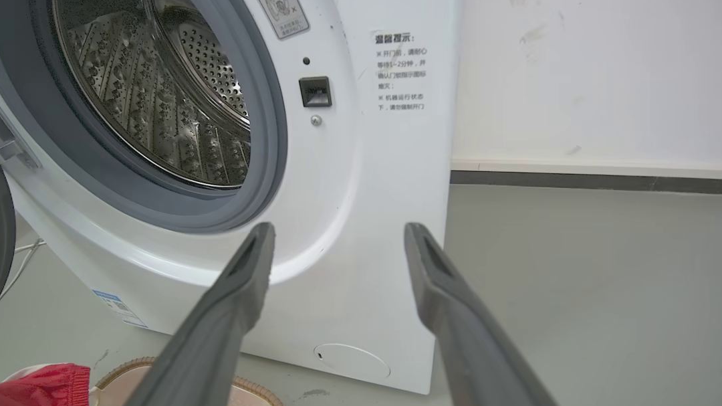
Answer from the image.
Find the distance between the steel drum located at [174, 97] and point [676, 158]. No need to be exact. Answer: 1108mm
Between point [503, 257] and point [353, 120], what's the distance? No need to be exact. Answer: 599mm
Measure how far point [531, 345] and point [272, 340] are from each other. No need to be exact. Answer: 433mm
Is the steel drum located at [174, 97] more than 500mm from where the picture was taken? Return a boolean. Answer: True
Quick one: depth of point [272, 340]? No need to be exact. Answer: 493mm
Please report how much more distance separates the camera from point [676, 158] than from point [212, 354]. No need to be exact. Answer: 702mm
Which of point [531, 345] and point [606, 271] is at the front, depth-wise? Answer: Point [531, 345]
